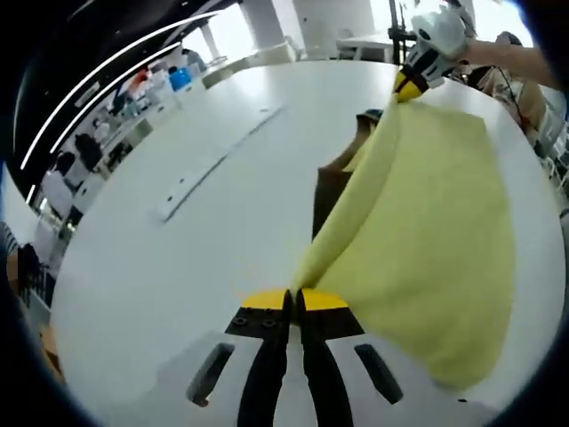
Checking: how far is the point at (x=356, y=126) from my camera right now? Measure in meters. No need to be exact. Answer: 0.23
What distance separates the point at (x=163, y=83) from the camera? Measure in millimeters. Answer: 1322
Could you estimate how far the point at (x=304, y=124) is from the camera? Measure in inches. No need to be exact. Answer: 10
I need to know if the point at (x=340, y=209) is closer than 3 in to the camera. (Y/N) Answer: N
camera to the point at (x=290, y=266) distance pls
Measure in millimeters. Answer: 139
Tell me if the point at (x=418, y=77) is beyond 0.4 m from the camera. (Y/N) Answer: N
